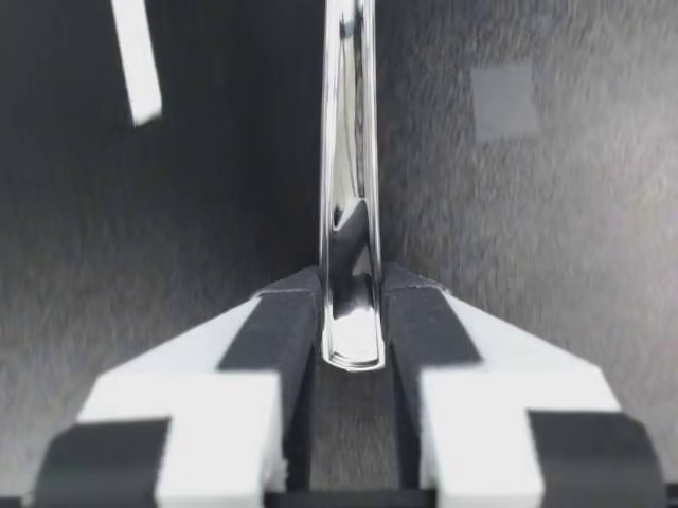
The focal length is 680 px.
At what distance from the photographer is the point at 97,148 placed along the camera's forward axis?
0.202m

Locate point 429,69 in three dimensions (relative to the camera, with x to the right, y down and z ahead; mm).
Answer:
(20, -53, 198)

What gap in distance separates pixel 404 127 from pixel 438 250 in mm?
38

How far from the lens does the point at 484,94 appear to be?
19.9 cm

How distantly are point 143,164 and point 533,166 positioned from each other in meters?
0.117

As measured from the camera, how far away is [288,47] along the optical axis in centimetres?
19.7

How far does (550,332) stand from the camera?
0.687 feet

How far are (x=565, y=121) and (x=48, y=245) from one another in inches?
6.32

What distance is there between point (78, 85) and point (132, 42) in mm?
20

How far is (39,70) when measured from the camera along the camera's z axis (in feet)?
0.650

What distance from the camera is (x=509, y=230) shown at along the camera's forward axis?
0.205m

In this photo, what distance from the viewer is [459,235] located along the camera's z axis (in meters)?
0.206

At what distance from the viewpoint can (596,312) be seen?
20.9 cm

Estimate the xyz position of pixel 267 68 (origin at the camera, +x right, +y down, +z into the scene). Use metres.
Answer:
(-0.027, -0.054, 0.198)
